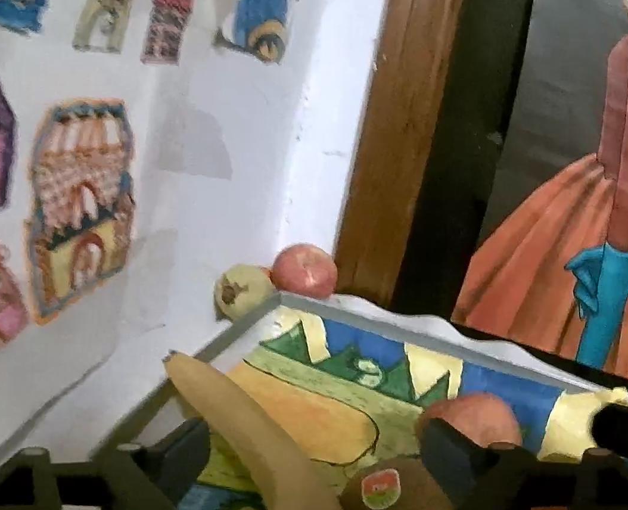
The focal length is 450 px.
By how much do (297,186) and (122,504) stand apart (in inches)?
17.67

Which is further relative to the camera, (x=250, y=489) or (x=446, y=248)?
(x=446, y=248)

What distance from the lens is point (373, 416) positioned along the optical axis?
0.294m

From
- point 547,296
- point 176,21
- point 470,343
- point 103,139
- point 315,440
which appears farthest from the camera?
point 547,296

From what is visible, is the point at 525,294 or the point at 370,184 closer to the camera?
the point at 370,184

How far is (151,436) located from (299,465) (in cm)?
8.5

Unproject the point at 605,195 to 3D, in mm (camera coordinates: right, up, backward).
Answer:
(460, 111, -590)

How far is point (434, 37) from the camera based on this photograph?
41.9 centimetres

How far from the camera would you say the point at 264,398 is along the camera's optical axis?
0.290 meters

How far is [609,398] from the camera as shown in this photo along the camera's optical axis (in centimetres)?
31.0

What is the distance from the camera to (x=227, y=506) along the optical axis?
192 mm

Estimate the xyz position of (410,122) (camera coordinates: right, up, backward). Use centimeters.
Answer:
(10.2, 14.3, -45.0)

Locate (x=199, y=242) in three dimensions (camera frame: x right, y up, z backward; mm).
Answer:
(-89, 11, -336)

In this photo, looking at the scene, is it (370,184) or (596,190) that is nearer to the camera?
(370,184)

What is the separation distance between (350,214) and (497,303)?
0.350 m

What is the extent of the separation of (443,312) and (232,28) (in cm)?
57.2

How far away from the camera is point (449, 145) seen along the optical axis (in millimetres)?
643

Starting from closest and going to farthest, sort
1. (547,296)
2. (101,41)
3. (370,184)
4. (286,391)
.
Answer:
(101,41), (286,391), (370,184), (547,296)

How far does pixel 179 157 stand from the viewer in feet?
0.909

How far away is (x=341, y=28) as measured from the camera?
0.445 meters

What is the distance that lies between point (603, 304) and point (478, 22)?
0.498 m

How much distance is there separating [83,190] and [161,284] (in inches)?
4.38

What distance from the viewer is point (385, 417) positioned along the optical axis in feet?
0.968
